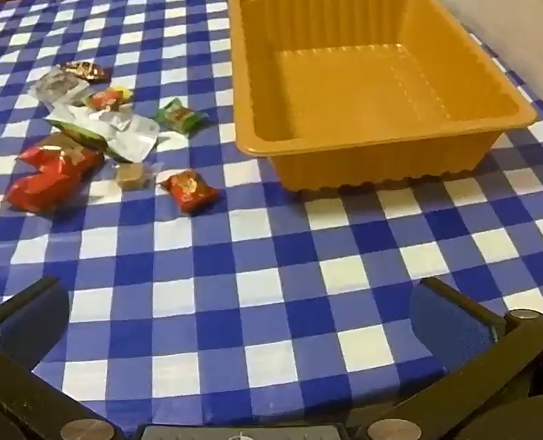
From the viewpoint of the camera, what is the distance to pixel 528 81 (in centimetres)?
47.9

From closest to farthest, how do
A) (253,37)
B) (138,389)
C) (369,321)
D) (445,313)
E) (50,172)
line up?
(445,313)
(138,389)
(369,321)
(50,172)
(253,37)

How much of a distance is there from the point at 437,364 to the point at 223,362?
0.123 metres

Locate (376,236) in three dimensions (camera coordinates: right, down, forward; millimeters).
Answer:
(72, 12, 357)

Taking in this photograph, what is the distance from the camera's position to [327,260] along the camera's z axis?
34.6 cm

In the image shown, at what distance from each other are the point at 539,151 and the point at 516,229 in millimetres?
102

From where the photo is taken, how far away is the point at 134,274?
0.344 metres

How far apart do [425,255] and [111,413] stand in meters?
0.221

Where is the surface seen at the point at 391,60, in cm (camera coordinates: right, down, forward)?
(12.7, -16.5, 52.1)

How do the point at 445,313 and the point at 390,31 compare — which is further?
the point at 390,31

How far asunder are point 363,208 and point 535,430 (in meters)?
0.324

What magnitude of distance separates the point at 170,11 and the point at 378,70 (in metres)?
0.303

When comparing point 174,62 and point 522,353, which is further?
point 174,62

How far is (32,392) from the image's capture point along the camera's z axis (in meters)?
0.065

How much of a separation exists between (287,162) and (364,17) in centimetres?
26.3

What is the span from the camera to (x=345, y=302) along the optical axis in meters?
0.321

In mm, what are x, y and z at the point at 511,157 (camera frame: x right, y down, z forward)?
(202, -48, 406)

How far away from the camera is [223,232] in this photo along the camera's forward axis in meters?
0.368

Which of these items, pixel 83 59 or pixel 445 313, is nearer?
pixel 445 313

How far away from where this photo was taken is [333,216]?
37.3 centimetres

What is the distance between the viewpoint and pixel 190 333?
31.1 cm

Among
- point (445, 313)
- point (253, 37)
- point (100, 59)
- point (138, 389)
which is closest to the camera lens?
point (445, 313)

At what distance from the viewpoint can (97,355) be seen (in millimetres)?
300
